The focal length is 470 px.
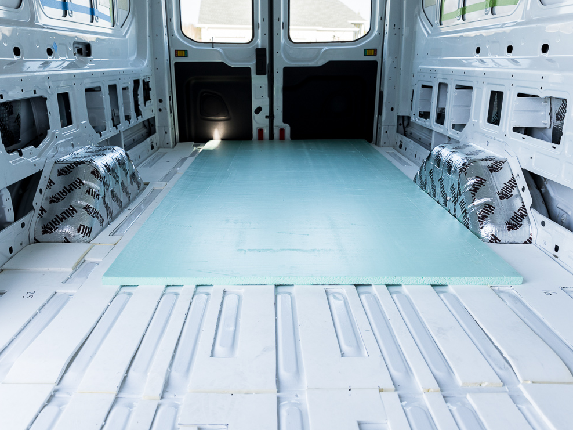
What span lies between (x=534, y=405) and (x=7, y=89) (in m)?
2.96

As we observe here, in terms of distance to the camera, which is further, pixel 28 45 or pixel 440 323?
pixel 28 45

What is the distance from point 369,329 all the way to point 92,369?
1.11 metres

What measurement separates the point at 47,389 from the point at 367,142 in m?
5.22

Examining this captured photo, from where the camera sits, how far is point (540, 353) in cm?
188

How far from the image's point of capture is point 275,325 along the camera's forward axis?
6.72ft

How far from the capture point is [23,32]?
2797 mm

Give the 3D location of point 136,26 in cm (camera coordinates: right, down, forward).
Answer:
(-170, -213, 527)

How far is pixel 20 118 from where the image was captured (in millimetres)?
2952

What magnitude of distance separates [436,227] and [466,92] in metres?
1.48

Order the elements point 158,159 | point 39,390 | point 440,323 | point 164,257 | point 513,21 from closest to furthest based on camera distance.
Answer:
point 39,390 < point 440,323 < point 164,257 < point 513,21 < point 158,159

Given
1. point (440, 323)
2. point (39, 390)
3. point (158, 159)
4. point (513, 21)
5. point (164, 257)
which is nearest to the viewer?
point (39, 390)

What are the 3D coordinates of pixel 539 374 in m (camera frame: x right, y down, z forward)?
(0.92, 0.58, 1.76)

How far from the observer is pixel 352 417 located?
1546 millimetres

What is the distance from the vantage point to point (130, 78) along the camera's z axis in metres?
4.90

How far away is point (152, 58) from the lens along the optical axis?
5.82 meters

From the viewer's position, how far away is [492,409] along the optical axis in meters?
1.59

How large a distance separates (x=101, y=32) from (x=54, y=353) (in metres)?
3.25

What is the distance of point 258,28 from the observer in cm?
593

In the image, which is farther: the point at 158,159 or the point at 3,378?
the point at 158,159

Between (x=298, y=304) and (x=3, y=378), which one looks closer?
(x=3, y=378)

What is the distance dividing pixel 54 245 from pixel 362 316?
1.93 meters

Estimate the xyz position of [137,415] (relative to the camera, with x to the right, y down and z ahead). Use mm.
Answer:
(-492, 658, 1540)
